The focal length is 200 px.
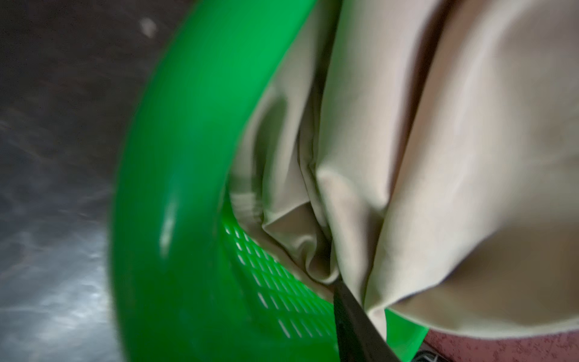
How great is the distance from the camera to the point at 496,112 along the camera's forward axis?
66mm

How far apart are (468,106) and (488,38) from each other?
0.017m

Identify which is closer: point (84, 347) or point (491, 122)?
point (491, 122)

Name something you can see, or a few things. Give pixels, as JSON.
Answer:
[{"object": "basket", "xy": [175, 188]}]

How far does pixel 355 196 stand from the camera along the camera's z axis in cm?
9.1

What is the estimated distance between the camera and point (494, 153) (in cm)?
7.2

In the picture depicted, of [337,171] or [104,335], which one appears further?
[104,335]

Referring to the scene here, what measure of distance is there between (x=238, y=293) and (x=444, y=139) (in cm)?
9.3

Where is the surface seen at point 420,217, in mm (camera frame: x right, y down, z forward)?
(54, 15, 82)

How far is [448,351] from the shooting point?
55.7 cm

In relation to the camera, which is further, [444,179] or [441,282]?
[441,282]

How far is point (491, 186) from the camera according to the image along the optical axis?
0.078 metres

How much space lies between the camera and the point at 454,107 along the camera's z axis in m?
0.066

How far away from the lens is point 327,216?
99mm

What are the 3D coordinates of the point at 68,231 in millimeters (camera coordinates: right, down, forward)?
(-105, 23, 97)

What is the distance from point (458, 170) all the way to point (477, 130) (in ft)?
0.045

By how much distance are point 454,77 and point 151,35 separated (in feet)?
0.434

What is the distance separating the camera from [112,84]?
97 mm
